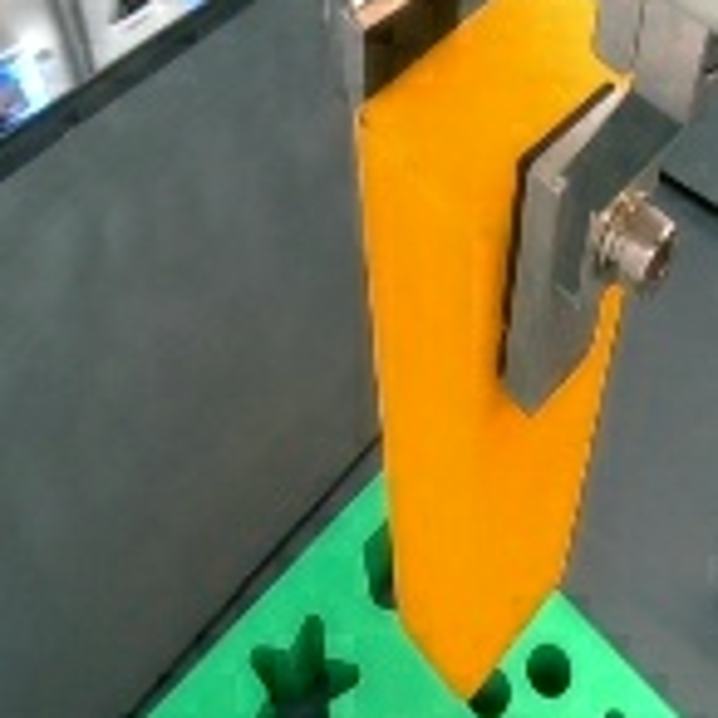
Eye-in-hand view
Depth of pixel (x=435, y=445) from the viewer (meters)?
0.161 m

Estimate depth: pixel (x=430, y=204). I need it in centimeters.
12.1 cm

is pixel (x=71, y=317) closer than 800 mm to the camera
Yes

